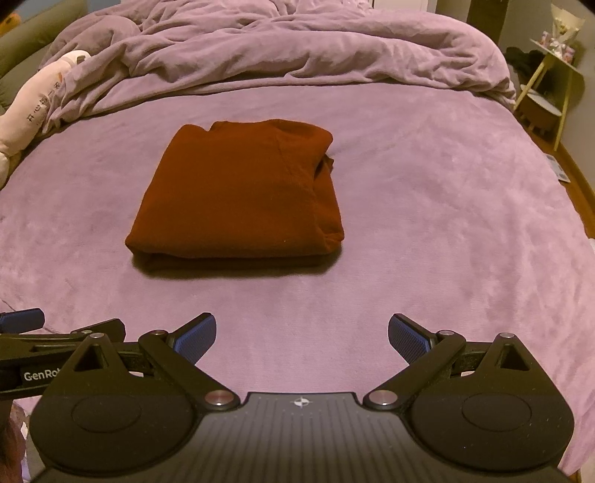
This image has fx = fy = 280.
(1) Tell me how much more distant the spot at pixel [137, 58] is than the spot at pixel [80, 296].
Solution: 24.3 centimeters
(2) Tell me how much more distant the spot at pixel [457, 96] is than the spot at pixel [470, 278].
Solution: 25.2 centimeters
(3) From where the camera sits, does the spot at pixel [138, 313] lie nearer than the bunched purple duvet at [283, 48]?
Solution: yes
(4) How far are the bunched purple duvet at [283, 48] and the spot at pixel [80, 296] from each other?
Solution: 61.7 centimeters
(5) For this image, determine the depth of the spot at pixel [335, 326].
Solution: 25.3 centimeters
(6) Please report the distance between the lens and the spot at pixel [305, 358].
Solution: 23.7 centimeters
